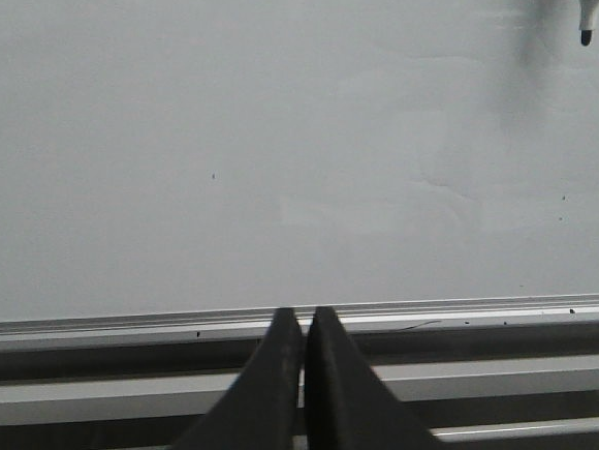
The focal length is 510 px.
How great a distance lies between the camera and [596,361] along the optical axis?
0.346 metres

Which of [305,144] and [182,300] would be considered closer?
[305,144]

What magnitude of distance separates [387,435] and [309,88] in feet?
0.686

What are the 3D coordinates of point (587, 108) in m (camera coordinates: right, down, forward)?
(0.153, -0.062, 0.269)

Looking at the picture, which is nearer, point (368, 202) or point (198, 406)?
point (368, 202)

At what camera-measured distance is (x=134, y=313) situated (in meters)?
0.301

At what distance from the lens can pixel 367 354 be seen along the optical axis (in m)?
0.335

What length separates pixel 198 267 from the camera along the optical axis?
29.1 cm

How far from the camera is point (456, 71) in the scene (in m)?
0.256

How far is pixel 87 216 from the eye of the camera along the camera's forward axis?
0.903 ft

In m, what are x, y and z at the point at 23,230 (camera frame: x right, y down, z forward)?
(-0.147, 0.002, 0.276)

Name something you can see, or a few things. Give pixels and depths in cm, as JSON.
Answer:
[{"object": "rail", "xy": [98, 328], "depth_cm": 30.4}, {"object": "marker", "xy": [591, 7], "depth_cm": 23.9}]

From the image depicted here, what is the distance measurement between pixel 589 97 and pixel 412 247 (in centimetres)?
12.2

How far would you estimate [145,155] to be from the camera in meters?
0.263

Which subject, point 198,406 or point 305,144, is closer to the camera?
point 305,144

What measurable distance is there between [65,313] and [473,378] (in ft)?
0.835

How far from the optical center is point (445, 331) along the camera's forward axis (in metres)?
0.321

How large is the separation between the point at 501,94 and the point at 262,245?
0.151 metres
